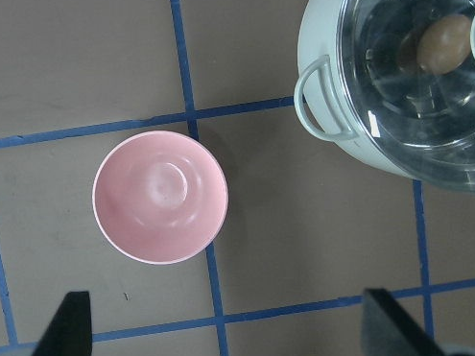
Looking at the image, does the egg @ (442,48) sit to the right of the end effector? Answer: Yes
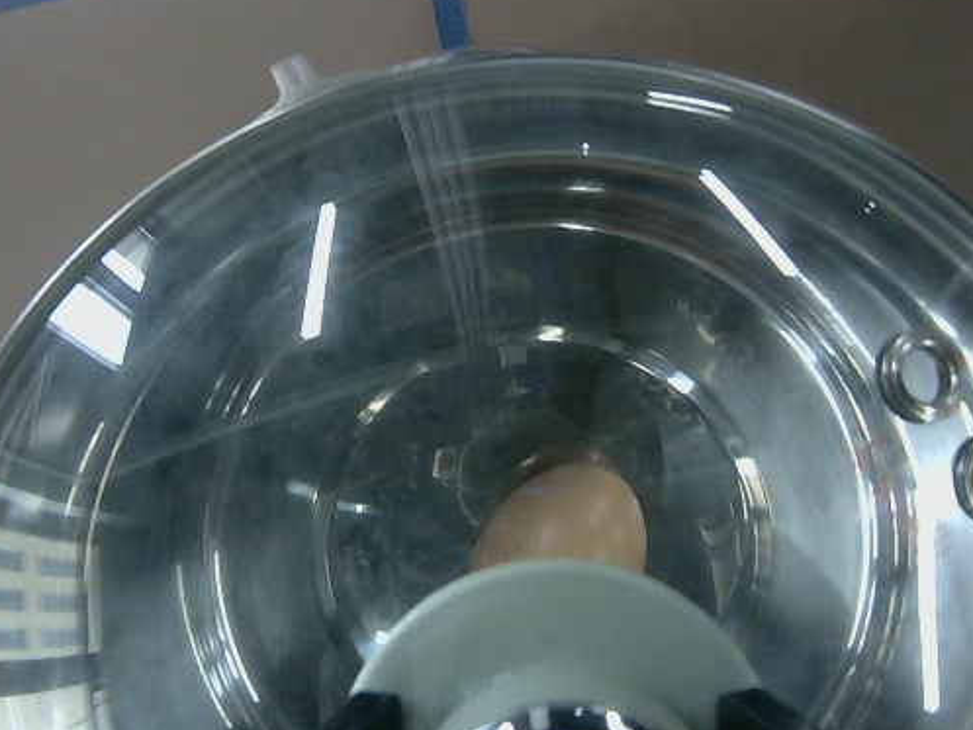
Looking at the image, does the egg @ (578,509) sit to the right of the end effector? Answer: Yes
